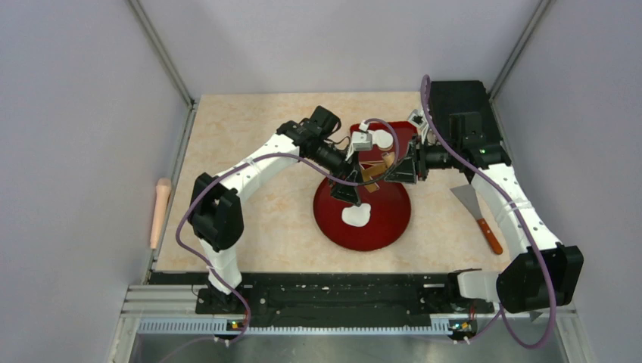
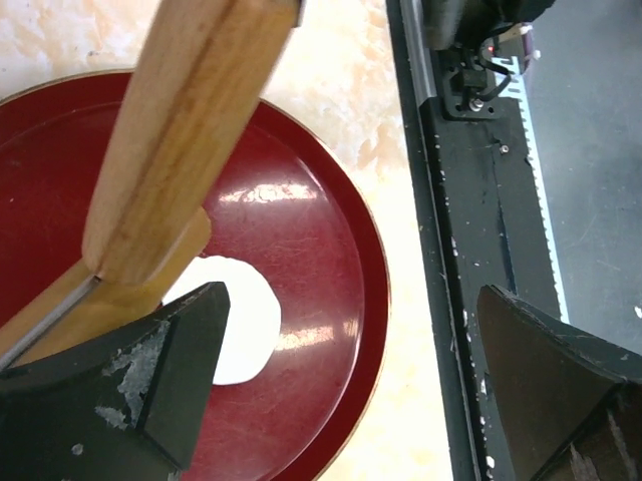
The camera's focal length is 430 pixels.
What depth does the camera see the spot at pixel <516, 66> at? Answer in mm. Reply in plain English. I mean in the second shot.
Maybe 456 mm.
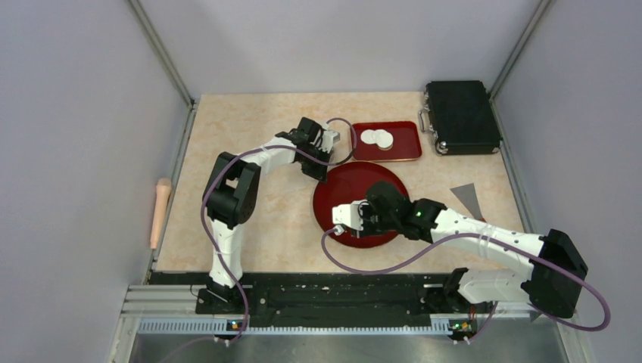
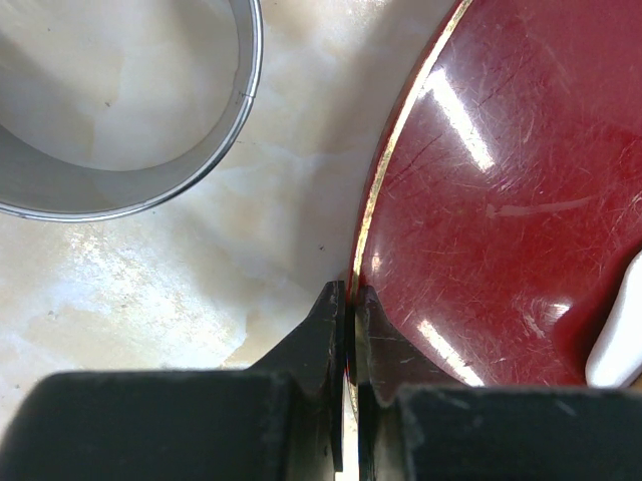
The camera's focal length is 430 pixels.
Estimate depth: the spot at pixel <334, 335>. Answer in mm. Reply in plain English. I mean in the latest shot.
I'd say 98 mm.
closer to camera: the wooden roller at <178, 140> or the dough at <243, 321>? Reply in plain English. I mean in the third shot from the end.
The wooden roller, by the look of it.
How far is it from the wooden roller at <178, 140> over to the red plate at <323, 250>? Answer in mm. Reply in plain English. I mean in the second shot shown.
About 251 mm, straight-line.
